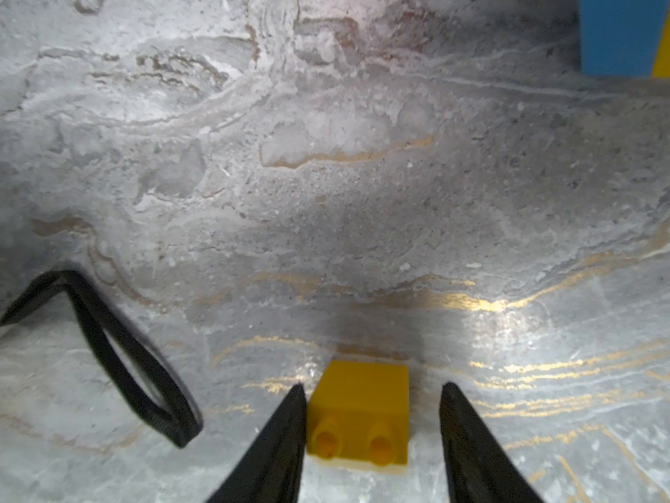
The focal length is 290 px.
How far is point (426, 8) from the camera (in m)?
0.110
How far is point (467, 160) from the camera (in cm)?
11.1
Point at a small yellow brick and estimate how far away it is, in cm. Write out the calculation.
Position in the image: (360, 409)
Endpoints: (307, 409), (409, 417)
Size in pixels = √((409 - 307)² + (417 - 409)²) = 102 px
Physical size ≈ 3.1 cm
Depth = focal length × physical size / size in pixels = 290 × 3.1 / 102 = 8.8 cm
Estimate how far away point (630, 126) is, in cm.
10.4
